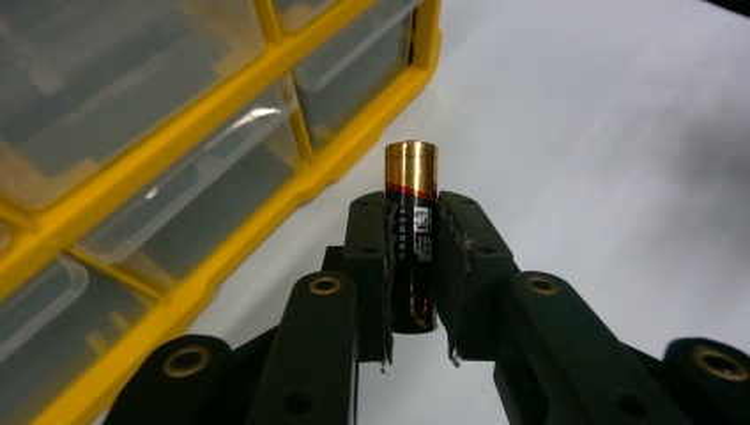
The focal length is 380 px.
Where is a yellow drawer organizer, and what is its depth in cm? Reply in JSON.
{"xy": [181, 128], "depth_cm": 15.8}
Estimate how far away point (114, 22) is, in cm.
12.0
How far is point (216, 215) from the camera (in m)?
0.214
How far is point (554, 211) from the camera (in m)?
0.270
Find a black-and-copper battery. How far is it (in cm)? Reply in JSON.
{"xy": [409, 154], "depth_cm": 9.3}
